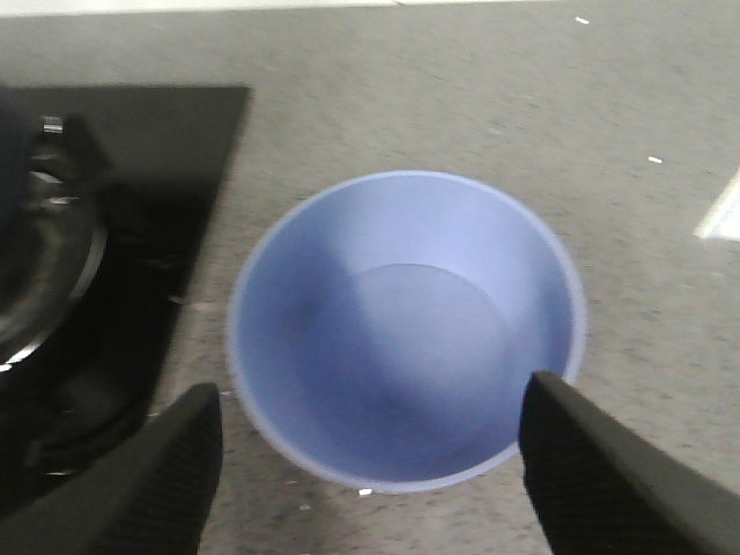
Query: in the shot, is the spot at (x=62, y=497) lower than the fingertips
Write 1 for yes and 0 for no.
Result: 1
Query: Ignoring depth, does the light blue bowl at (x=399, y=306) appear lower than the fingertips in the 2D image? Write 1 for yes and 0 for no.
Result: 0
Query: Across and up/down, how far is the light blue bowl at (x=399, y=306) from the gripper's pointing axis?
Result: 1.6 cm to the right; 5.8 cm down
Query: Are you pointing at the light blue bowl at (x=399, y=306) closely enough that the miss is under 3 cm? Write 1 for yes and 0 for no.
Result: 0
